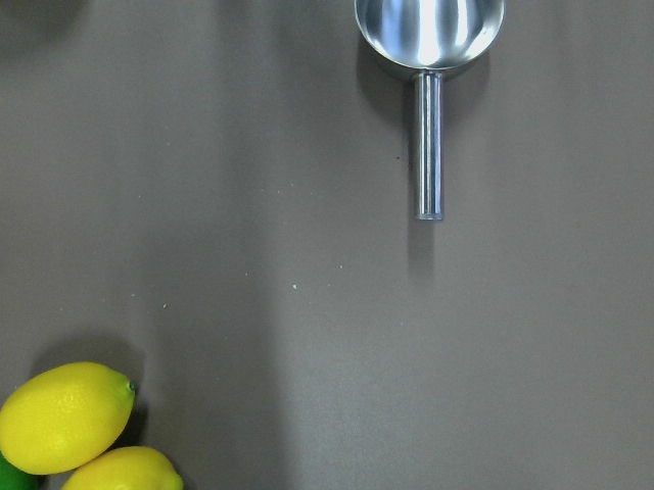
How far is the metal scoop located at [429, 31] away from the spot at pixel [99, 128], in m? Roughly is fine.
That's roughly 0.25 m.

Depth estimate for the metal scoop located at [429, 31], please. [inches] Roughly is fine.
Maybe 13 in.

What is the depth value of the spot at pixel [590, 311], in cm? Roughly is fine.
I'd say 35 cm.

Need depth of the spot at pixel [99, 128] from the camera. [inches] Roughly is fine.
14 in.

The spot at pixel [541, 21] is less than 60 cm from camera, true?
Yep

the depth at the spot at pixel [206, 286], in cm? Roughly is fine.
Somewhere near 35 cm.

